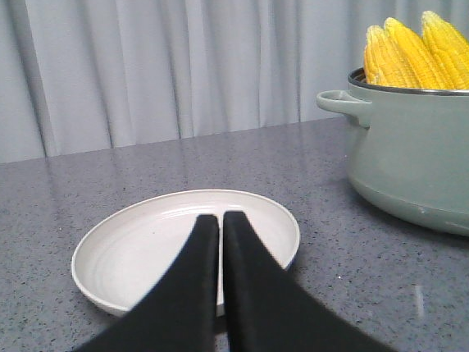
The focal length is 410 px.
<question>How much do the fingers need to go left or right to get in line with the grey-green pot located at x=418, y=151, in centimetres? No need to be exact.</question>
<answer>right: 17</answer>
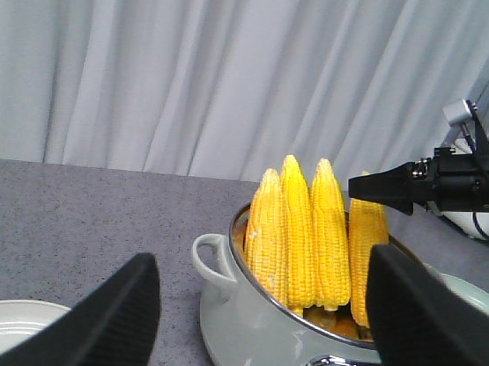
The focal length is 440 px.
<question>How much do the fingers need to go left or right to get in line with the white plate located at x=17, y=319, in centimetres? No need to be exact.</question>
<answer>left: 23</answer>
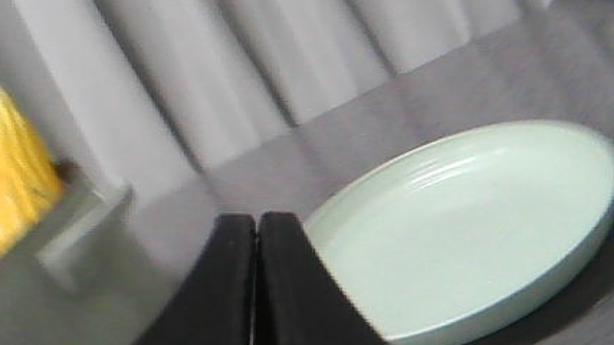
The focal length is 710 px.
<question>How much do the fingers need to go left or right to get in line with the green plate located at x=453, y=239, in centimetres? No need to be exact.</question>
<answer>right: 11</answer>
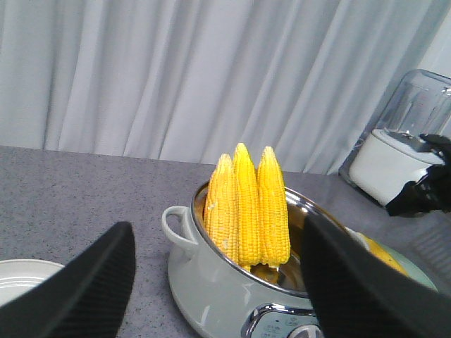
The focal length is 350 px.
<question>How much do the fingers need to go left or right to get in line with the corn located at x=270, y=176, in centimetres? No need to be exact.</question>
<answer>right: 9</answer>
